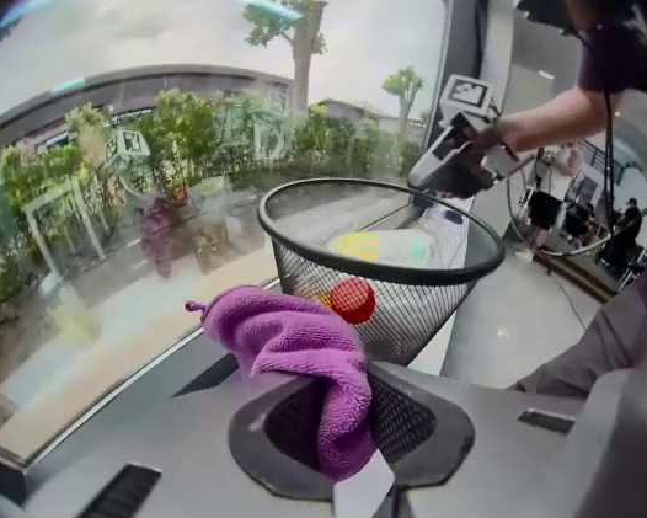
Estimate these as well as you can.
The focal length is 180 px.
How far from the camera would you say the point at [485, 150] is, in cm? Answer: 18.0 cm
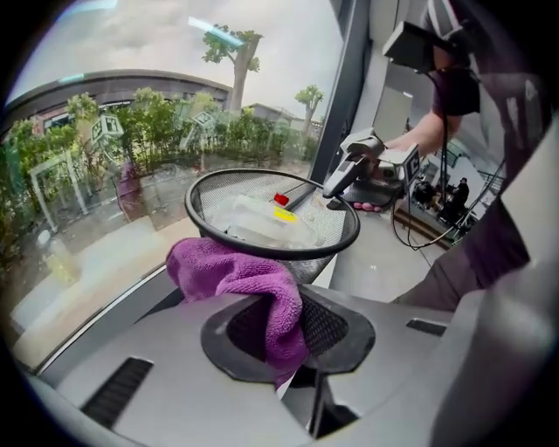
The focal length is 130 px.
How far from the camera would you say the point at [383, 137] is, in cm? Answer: 123.6 cm
